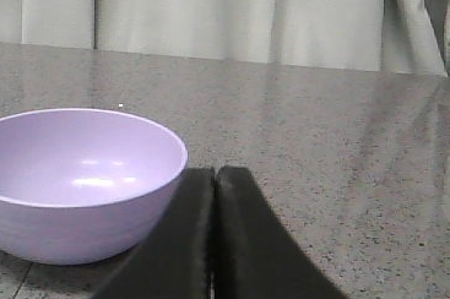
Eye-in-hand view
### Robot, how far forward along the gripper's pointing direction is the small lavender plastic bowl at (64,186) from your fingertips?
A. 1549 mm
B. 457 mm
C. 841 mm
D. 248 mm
D

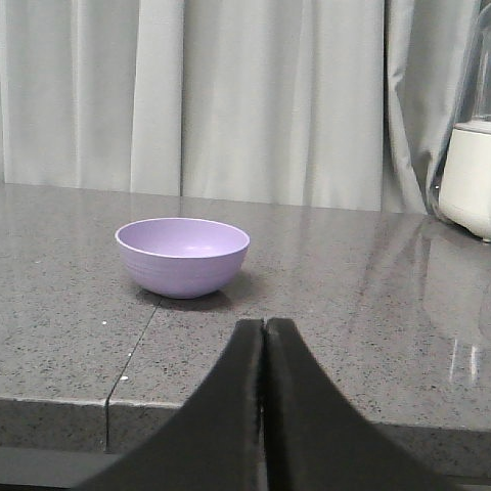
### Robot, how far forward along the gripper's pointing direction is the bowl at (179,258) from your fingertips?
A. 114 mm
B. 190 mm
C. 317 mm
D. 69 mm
C

